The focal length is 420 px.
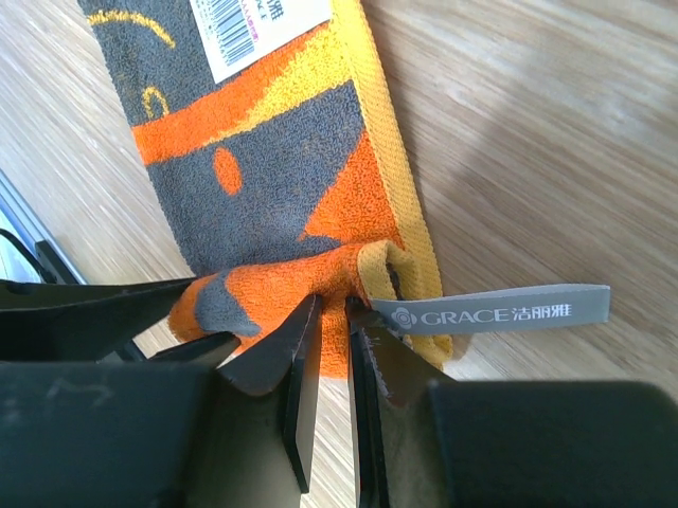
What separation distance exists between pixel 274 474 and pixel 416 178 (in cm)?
9.3

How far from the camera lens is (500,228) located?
117mm

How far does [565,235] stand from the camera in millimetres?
106

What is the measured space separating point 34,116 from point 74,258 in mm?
132

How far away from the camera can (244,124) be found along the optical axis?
0.159m

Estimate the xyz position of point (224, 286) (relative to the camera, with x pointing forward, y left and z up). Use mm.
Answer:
(175, 49, -14)

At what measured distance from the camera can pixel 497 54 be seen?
10.3 cm

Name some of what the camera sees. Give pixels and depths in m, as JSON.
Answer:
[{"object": "orange towel", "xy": [254, 180], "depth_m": 0.165}]

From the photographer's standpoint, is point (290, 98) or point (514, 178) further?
point (290, 98)

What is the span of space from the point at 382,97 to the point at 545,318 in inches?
3.02

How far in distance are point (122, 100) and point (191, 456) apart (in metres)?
0.207

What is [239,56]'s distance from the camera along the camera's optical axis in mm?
150

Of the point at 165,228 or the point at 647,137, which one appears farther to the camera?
the point at 165,228

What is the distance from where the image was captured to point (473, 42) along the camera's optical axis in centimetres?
10.6

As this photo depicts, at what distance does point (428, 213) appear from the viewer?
0.428 feet

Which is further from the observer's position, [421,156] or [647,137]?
[421,156]

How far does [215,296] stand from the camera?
7.01 inches

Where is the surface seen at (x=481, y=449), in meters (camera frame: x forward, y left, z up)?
(0.031, -0.011, -0.015)
